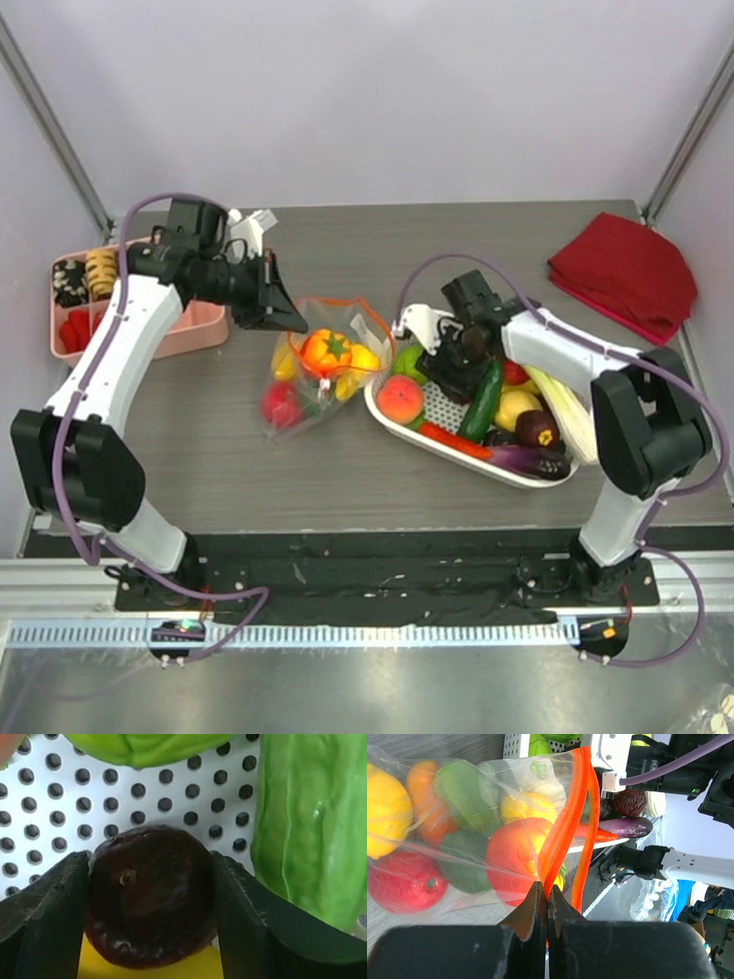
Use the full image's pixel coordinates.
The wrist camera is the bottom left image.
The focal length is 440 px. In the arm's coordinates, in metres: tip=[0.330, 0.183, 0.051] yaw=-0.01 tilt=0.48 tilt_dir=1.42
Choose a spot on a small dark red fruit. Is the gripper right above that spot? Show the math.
Small dark red fruit: pixel (146, 914)
Where the gripper would land: (149, 864)
Error right in the picture ≈ -0.002 m
Error up in the picture ≈ -0.011 m
Picture right, in the arm's axes = (cos(yaw), sin(yaw)) = (cos(-0.01), sin(-0.01)) = (1.000, -0.010)
Picture up, in the arm's axes = (-sin(yaw), cos(yaw)) = (0.010, 1.000)
Move = error right * picture right + error up * picture up = -0.002 * (1.000, -0.010) + (-0.011) * (0.010, 1.000) = (-0.002, -0.011) m
Target = tip + move = (0.330, 0.183) + (-0.002, -0.011) = (0.328, 0.172) m
Length of the move = sqrt((-0.002)^2 + (-0.011)^2) = 0.011 m
Lined up (within 0.02 m)? 0.011 < 0.02, so yes
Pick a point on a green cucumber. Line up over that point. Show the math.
Green cucumber: pixel (335, 757)
Where the gripper would land: (149, 864)
Error right in the picture ≈ 0.051 m
Error up in the picture ≈ 0.042 m
Picture right, in the arm's axes = (cos(yaw), sin(yaw)) = (cos(-0.01), sin(-0.01)) = (1.000, -0.010)
Picture up, in the arm's axes = (-sin(yaw), cos(yaw)) = (0.010, 1.000)
Move = error right * picture right + error up * picture up = 0.051 * (1.000, -0.010) + 0.042 * (0.010, 1.000) = (0.051, 0.041) m
Target = tip + move = (0.330, 0.183) + (0.051, 0.041) = (0.381, 0.224) m
Length of the move = sqrt(0.051^2 + 0.041^2) = 0.065 m
Lined up before moving (within 0.02 m)? 0.065 >= 0.02, so no
